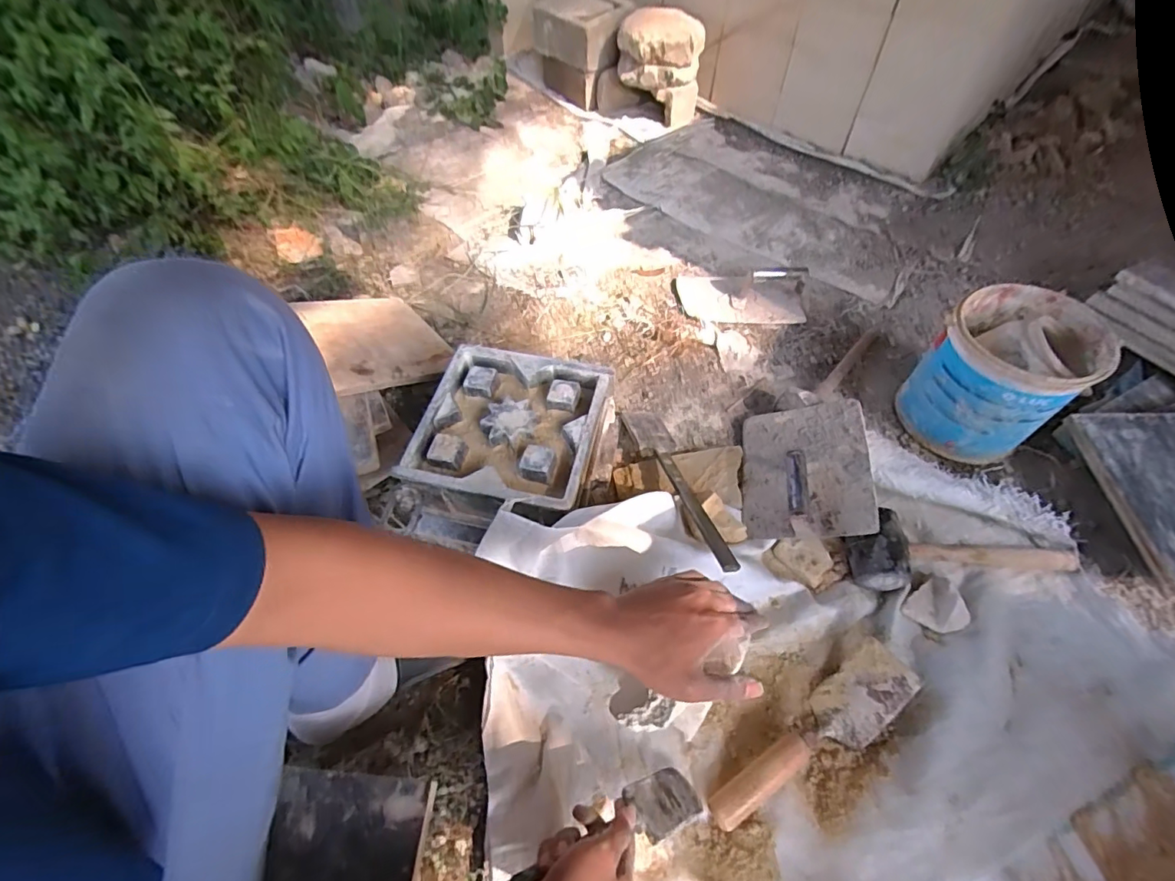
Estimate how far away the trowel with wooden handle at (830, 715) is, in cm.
55.5
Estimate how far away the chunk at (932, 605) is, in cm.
63.6
